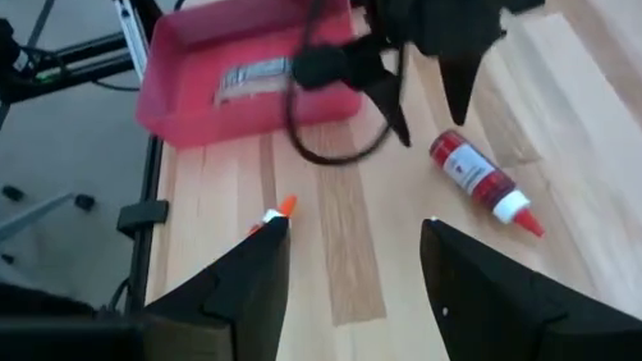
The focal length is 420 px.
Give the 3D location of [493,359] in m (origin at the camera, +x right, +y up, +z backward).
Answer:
(0.029, -0.030, -0.071)

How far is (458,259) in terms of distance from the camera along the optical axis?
0.082 m

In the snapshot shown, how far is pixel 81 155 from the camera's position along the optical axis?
5.787 ft

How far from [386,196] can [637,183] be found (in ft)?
0.709

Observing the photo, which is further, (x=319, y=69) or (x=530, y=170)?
(x=530, y=170)

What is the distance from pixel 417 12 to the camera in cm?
25.8

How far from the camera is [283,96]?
43.3 centimetres

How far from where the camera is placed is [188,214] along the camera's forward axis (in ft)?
1.492

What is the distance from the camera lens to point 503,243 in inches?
14.25

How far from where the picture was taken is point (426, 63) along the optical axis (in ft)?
1.586

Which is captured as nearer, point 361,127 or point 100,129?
point 361,127

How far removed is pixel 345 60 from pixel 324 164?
0.184 m

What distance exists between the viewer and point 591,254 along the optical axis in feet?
1.120

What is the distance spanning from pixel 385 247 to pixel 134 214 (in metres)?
0.278

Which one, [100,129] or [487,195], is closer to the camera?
[487,195]

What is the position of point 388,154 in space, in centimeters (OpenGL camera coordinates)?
(7.0, 2.8, -43.3)

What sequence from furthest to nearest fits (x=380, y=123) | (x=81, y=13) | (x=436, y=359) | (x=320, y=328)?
(x=81, y=13) → (x=380, y=123) → (x=320, y=328) → (x=436, y=359)

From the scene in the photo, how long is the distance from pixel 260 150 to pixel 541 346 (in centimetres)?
43.4

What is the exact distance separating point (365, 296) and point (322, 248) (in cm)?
6.0

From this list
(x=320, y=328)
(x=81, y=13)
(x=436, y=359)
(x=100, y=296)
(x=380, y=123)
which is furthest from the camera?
(x=81, y=13)

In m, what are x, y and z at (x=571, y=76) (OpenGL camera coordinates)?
(0.261, 0.109, -0.429)

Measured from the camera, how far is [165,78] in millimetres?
525

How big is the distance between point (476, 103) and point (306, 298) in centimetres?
26.7
